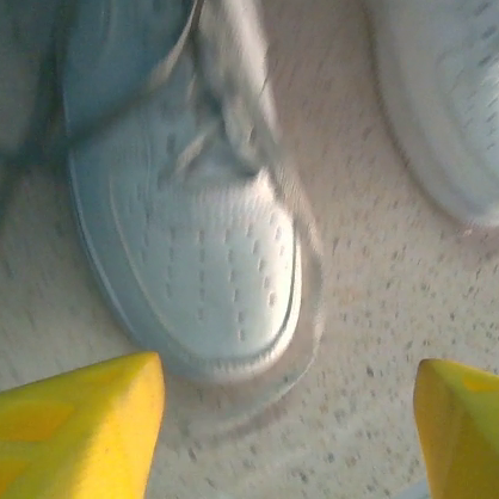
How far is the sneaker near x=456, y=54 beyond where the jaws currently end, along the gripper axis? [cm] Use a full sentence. The approach depth from the fingertips to the sneaker near x=456, y=54 is about 17.9 cm.
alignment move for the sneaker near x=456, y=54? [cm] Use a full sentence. Along its own axes, the gripper should go toward the sneaker near x=456, y=54 by 8.3 cm right and 3.8 cm up.
